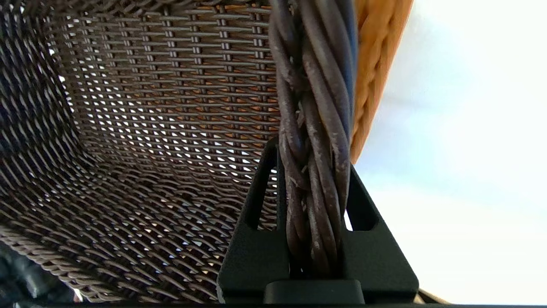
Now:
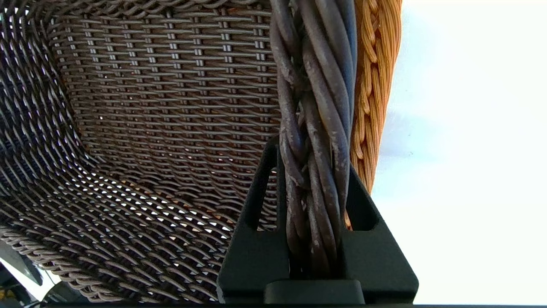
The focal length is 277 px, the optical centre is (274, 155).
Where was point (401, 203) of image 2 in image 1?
[383, 159]
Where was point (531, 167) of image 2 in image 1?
[496, 134]
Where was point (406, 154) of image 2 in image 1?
[394, 114]
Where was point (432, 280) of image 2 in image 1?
[399, 231]
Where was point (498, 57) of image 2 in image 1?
[485, 31]
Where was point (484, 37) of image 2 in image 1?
[477, 11]
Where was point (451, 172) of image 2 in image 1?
[429, 133]
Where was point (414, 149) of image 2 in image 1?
[402, 110]
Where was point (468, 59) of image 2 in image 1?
[459, 31]
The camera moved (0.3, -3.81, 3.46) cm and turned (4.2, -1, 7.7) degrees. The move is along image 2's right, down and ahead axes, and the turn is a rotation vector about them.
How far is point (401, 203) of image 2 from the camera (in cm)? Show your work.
In image 1: (383, 159)
Lens distortion: small
With the camera's turn undone = (383, 159) rotated by (-4.2, 1, -7.7) degrees = (390, 164)
Parallax in y = 164 - 203 = -39 px
Pixels from centre = 164 - 155 = 9 px
Depth = (focal length * move down - pixels from centre * move ahead) / parallax = (277 * (-3.81) - 9 * 3.46) / (-39) = (-1055.37 - 31.14) / (-39) = -1086.51 / (-39) = 27.9 cm
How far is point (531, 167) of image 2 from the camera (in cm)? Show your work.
In image 1: (496, 134)
Lens distortion: small
With the camera's turn undone = (496, 134) rotated by (-4.2, 1, -7.7) degrees = (499, 124)
Parallax in y = 124 - 167 = -43 px
Pixels from centre = 124 - 155 = -31 px
Depth = (focal length * move down - pixels from centre * move ahead) / parallax = (277 * (-3.81) - (-31) * 3.46) / (-43) = (-1055.37 - (-107.26)) / (-43) = -948.11 / (-43) = 22.0 cm
